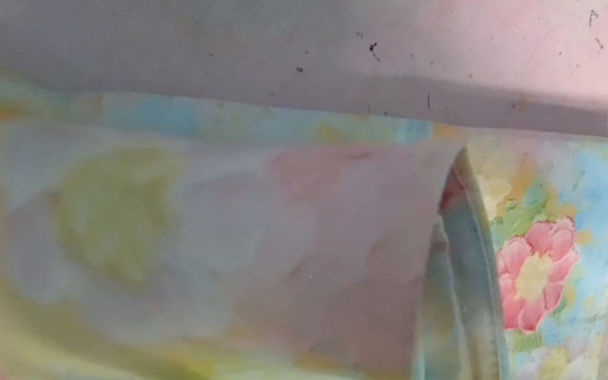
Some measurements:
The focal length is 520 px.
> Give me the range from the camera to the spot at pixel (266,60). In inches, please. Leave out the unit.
6.5
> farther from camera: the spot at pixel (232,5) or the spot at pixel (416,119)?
spot at pixel (416,119)
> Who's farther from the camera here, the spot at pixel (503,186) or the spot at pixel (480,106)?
spot at pixel (480,106)
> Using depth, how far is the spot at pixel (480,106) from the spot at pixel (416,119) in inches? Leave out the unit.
1.2
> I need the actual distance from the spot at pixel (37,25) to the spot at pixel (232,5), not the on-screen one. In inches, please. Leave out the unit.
1.8
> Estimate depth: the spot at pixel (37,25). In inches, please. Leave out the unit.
5.7
